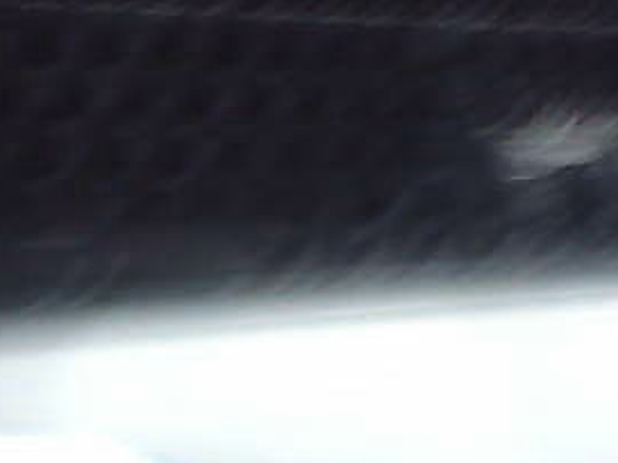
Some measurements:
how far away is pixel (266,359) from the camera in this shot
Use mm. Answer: approx. 333 millimeters
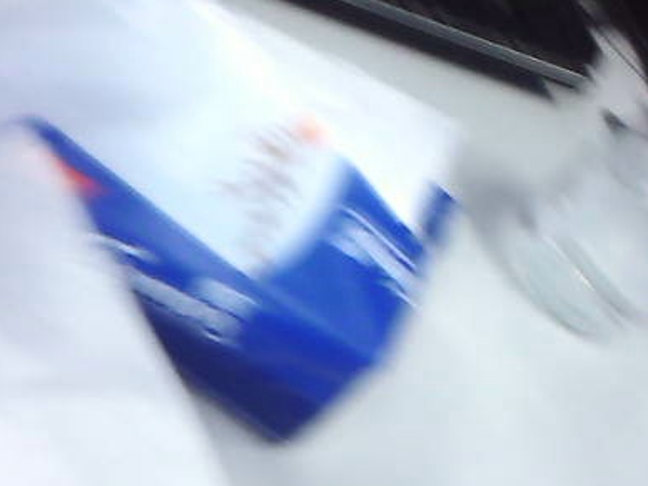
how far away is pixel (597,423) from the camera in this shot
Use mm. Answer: approx. 334 millimeters
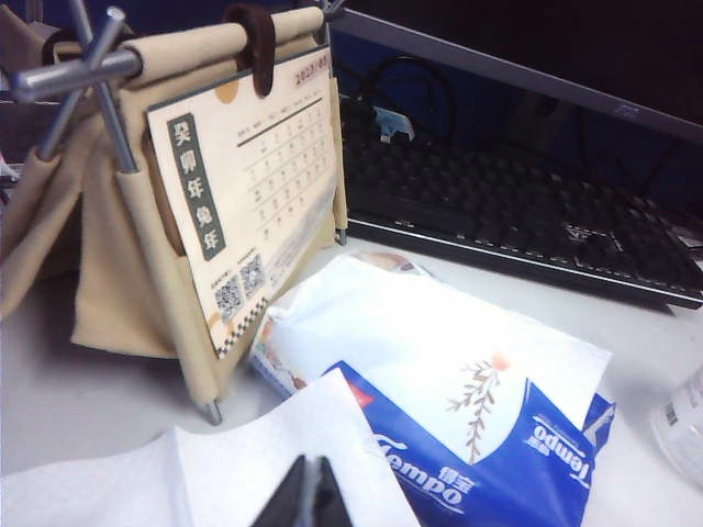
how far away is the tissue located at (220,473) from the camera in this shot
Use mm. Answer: approx. 216 millimeters
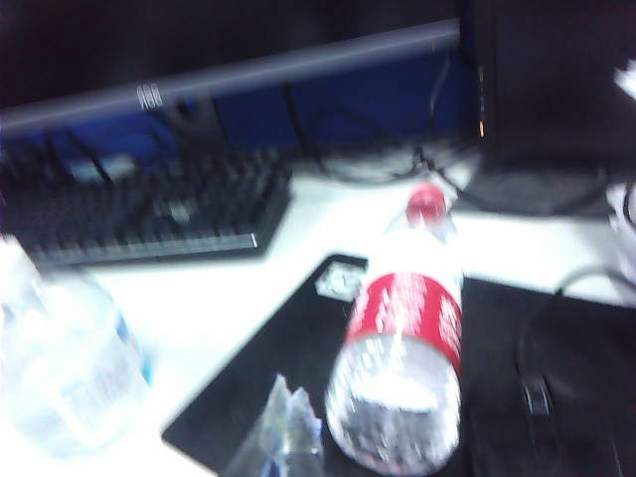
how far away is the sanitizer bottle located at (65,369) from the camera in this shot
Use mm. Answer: approx. 255 millimeters
